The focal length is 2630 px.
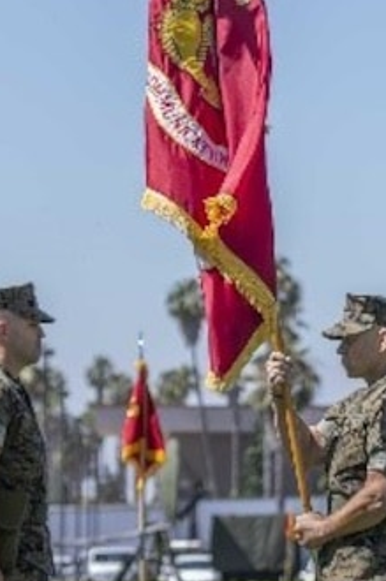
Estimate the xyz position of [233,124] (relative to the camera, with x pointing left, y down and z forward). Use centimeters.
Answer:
(-17, -71, 1113)

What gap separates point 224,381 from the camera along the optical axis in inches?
440

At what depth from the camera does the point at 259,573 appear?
76.1m

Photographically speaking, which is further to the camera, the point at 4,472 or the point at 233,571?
the point at 233,571

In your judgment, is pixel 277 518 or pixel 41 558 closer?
pixel 41 558

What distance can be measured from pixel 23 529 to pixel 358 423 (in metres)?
1.78

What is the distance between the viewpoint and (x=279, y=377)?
10.3m

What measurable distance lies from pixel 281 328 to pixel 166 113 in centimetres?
114

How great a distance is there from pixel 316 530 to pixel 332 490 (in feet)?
1.01

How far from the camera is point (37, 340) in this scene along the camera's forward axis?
37.6 feet

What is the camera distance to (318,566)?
10533mm

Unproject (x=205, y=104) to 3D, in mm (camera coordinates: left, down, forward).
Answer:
(-53, -794, 11224)

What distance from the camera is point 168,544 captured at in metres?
75.9

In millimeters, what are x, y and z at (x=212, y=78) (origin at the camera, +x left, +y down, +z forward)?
(-83, -906, 11207)

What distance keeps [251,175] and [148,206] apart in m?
0.56

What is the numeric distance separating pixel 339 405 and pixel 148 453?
12.1 m

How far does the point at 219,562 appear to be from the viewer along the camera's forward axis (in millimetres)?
75806

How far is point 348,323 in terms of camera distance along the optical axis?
10.4 metres

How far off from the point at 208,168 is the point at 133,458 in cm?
1155

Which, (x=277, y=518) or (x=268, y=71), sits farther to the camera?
(x=277, y=518)

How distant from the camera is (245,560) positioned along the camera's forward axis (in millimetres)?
76244
